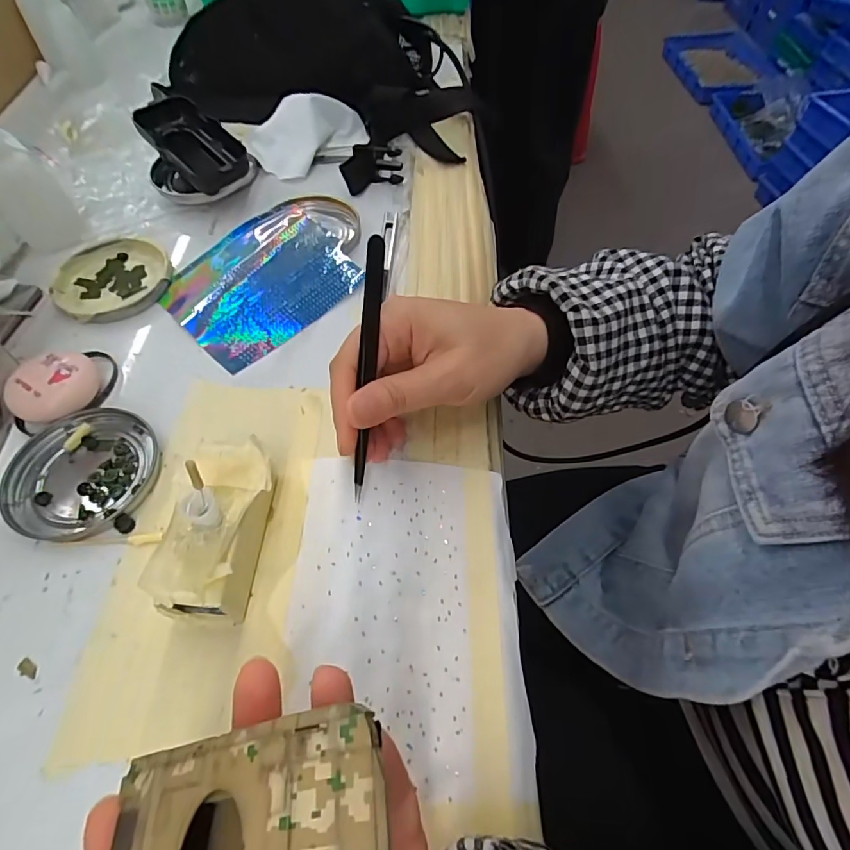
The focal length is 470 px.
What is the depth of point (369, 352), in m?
0.236
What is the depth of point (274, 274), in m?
0.344
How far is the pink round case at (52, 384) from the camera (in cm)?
28.6
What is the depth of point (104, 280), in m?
0.346
